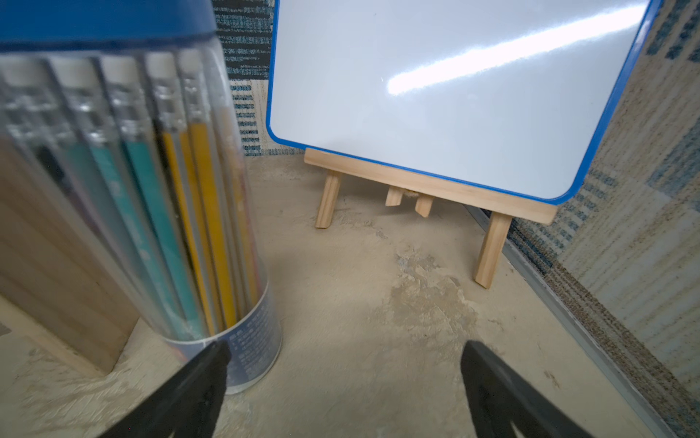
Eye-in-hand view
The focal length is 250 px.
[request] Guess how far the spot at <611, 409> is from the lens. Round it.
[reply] Around 18 centimeters.
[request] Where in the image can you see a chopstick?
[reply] I can't spot any chopstick.
